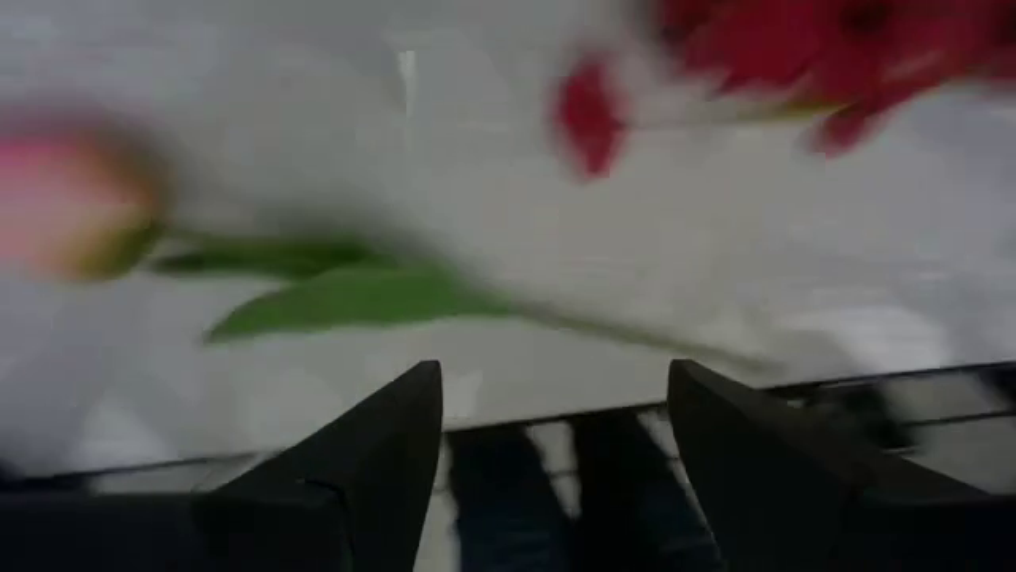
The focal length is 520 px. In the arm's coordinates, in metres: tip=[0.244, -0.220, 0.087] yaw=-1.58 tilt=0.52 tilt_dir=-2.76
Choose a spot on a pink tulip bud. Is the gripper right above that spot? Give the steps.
Pink tulip bud: pixel (80, 181)
Going straight down, the gripper lands at: (485, 159)
Gap right in the image: about -0.117 m
Gap up in the image: about 0.008 m (as if seen from straight overhead; perspective puts the point's pixel below the landing spot)
Image right, in the arm's axes = (cos(yaw), sin(yaw)) = (cos(-1.58), sin(-1.58)) = (-0.009, -1.000)
Image up, in the arm's axes = (-sin(yaw), cos(yaw)) = (1.000, -0.009)
Move = gap right * image right + gap up * image up = -0.117 * (-0.009, -1.000) + 0.008 * (1.000, -0.009) = (0.009, 0.117) m
Target = tip + move = (0.244, -0.220) + (0.009, 0.117) = (0.253, -0.103) m
Length of the move = sqrt(0.009^2 + 0.117^2) = 0.117 m
Lined up (within 0.02 m)? 0.117 >= 0.02, so no
